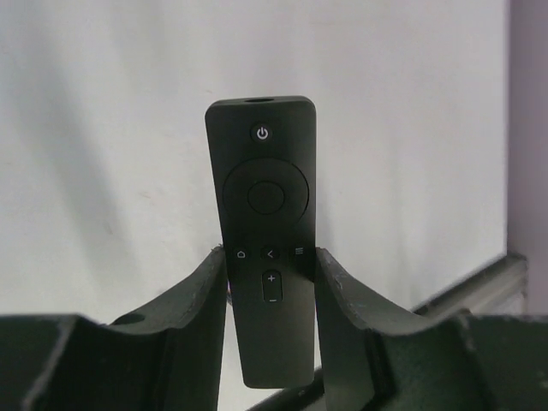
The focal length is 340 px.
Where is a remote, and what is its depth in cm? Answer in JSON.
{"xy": [265, 188], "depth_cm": 12.5}
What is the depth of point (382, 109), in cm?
41.0
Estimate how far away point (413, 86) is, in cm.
43.4
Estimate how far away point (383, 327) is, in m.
0.069
